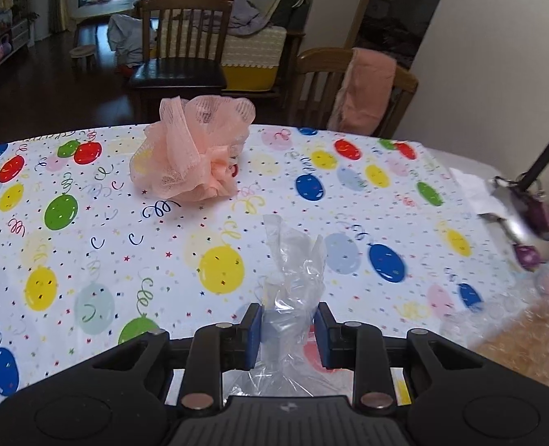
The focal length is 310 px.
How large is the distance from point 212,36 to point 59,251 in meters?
1.519

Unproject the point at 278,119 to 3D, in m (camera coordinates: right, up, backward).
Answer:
(0.025, 0.661, -1.877)

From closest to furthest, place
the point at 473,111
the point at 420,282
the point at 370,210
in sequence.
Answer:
the point at 420,282 < the point at 370,210 < the point at 473,111

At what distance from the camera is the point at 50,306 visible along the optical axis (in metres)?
0.215

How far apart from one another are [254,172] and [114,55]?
2984 mm

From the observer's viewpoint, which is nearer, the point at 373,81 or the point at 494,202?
the point at 494,202

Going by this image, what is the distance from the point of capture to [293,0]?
1.460 meters

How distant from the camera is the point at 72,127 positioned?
5.099ft

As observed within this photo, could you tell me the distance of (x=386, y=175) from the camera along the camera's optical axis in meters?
0.435

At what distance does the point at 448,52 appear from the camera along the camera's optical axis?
2.390 feet

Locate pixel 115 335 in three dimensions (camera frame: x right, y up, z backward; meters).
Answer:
(-0.133, -0.091, -0.217)

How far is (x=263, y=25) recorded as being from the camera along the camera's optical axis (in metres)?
1.435

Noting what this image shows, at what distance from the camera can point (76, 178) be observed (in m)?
0.318

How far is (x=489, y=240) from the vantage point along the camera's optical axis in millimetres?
393

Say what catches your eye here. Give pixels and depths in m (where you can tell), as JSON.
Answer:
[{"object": "balloon-print tablecloth", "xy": [86, 251], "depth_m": 0.260}, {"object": "peach mesh pouf", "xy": [194, 155]}, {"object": "clear plastic bag", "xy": [292, 260]}]

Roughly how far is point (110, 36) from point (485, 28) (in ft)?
7.620

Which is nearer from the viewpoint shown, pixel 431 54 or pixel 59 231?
pixel 59 231

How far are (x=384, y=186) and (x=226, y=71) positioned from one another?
4.852 feet
